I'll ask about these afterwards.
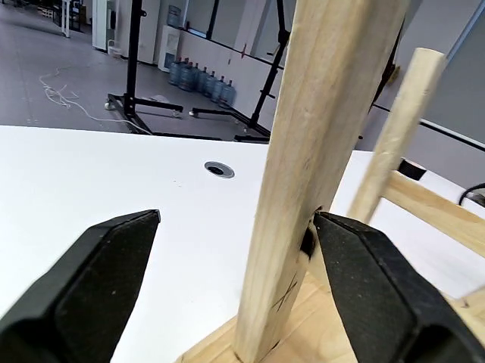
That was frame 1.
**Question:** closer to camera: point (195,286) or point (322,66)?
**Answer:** point (322,66)

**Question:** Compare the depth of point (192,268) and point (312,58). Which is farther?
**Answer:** point (192,268)

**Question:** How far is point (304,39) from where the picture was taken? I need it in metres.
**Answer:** 0.070 m

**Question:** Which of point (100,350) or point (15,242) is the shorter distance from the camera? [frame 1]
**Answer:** point (100,350)

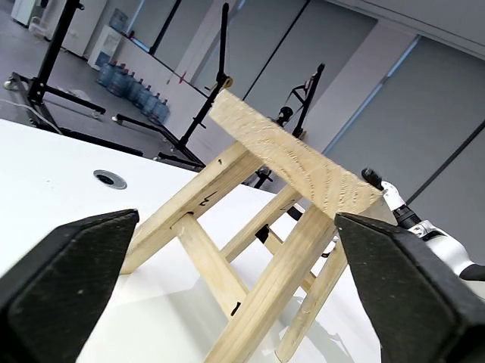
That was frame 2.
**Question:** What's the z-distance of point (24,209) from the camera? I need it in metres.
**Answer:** 0.266 m

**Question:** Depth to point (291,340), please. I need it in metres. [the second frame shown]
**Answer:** 0.302 m

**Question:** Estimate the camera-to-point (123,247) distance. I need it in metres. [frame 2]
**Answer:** 0.088 m

